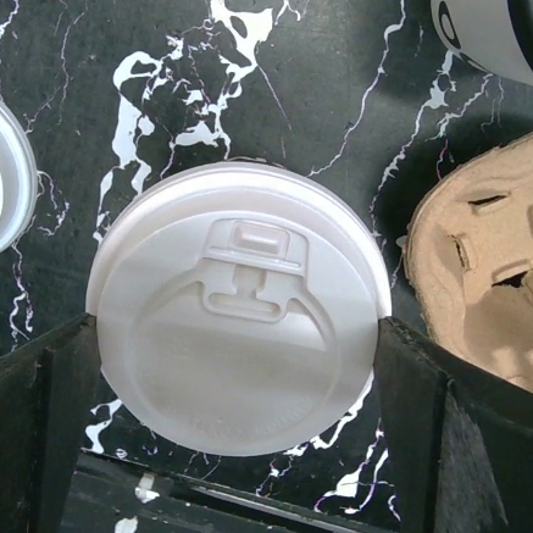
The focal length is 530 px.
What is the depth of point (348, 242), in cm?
14.0
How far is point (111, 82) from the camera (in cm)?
23.2
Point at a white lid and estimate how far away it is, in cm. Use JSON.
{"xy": [238, 293], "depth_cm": 14.2}
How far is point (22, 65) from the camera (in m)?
0.229
